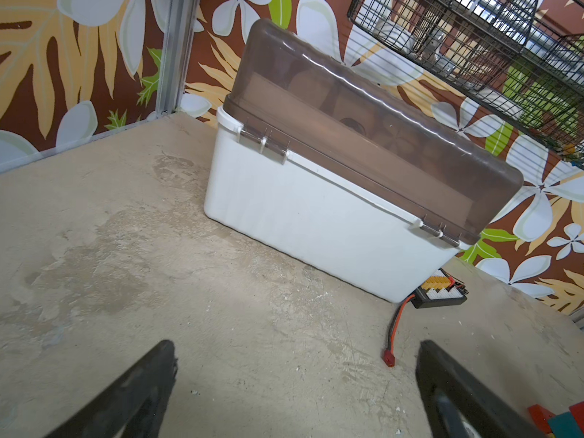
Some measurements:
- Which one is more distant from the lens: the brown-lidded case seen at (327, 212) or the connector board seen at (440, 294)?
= connector board
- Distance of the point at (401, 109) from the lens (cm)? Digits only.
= 23.4
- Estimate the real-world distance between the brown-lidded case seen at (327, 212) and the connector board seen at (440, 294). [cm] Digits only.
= 28.0
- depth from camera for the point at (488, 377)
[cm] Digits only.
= 34.3
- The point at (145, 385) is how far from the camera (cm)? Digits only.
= 7.7
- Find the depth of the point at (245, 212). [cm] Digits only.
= 30.9
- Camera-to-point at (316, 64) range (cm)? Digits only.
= 22.5
